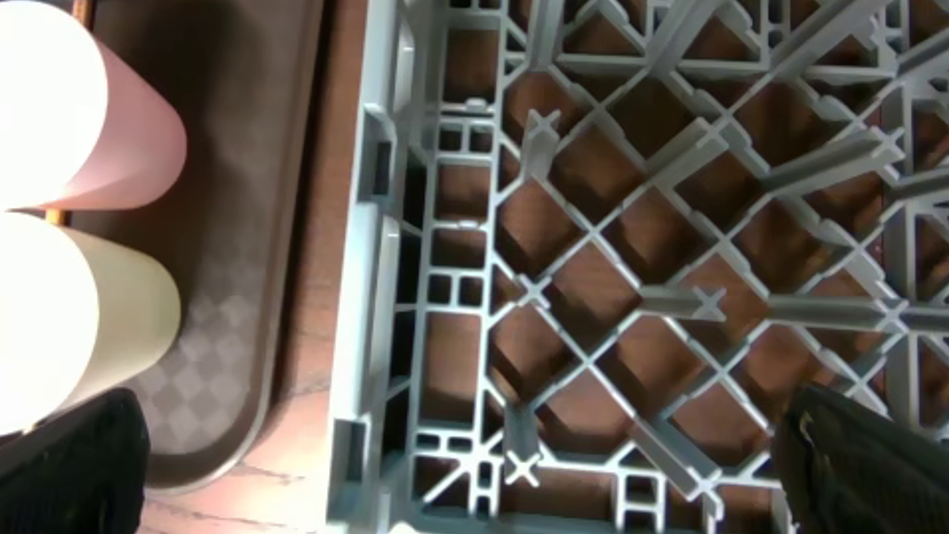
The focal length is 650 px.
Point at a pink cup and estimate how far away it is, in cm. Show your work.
Position in the image: (44, 128)
Endpoints: (47, 6), (47, 207)
Span in the image = 207 − 6 = 201 px
Actual span ≈ 7.3 cm
Distance = focal length × actual span / span in the image = 650 × 7.3 / 201 = 23.6 cm
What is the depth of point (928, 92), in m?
0.273
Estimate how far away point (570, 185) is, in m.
0.294
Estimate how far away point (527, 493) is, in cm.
27.5
